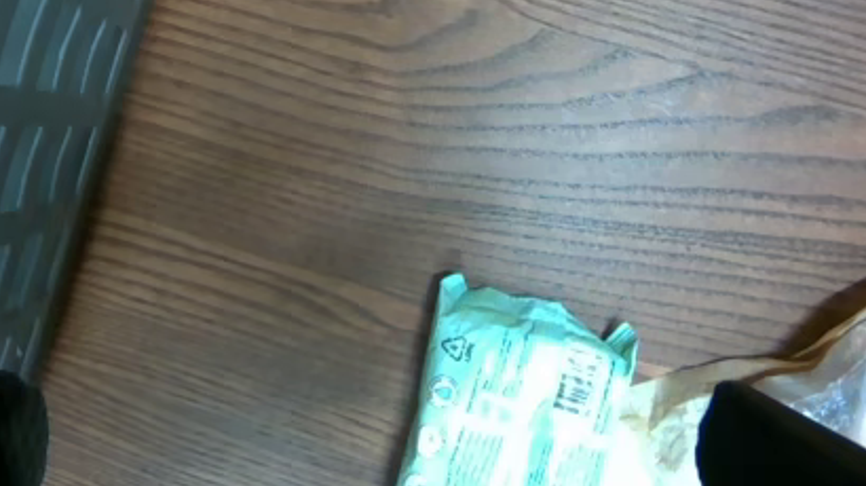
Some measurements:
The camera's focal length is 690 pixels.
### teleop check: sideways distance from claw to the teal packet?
right by 6.2 cm

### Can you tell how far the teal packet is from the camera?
approx. 25.7 cm

